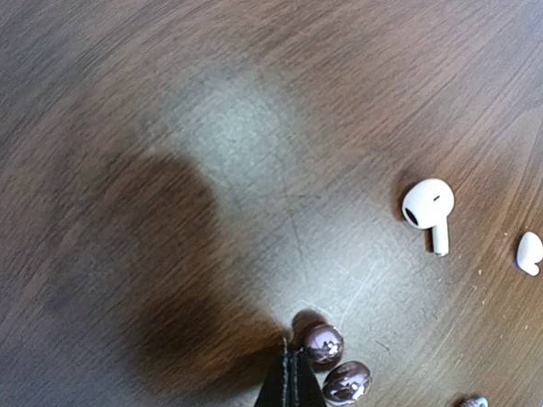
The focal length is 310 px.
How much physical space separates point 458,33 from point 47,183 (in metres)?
0.169

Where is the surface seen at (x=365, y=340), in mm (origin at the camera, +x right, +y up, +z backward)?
(35, -52, -104)

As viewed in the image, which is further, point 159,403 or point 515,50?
point 515,50

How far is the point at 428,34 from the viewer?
0.334ft

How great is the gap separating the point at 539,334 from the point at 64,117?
0.285 meters

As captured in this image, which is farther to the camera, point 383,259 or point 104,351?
point 383,259

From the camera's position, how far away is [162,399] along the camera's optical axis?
8.7 cm

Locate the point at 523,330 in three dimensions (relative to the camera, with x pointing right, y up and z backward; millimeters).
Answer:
(157, -80, -136)

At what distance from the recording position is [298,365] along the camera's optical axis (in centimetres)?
8.0

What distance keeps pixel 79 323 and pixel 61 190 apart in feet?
0.135

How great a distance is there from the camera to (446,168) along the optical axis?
0.107 m

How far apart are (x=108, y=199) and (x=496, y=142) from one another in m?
0.158

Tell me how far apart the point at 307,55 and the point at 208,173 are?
0.160 feet

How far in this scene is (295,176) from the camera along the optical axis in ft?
0.303

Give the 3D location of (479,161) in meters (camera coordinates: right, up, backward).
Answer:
(0.091, 0.019, -0.112)

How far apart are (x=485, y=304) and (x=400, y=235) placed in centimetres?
7.3

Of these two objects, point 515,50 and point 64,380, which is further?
point 515,50

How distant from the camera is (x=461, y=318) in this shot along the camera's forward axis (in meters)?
0.117

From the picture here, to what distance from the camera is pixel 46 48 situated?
2.76 inches

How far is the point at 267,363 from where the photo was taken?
0.095m

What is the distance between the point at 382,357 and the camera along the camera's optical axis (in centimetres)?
10.6
